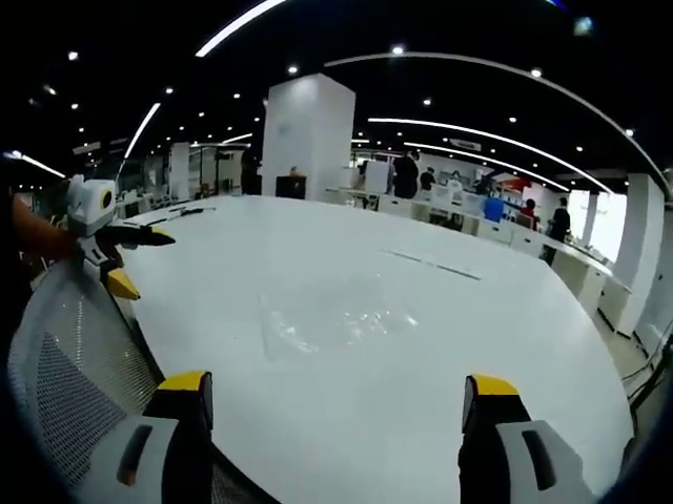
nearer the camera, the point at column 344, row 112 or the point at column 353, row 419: The point at column 353, row 419
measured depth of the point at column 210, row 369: 207 millimetres
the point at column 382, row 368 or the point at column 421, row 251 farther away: The point at column 421, row 251
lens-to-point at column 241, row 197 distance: 1518 millimetres
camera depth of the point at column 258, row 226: 767 millimetres
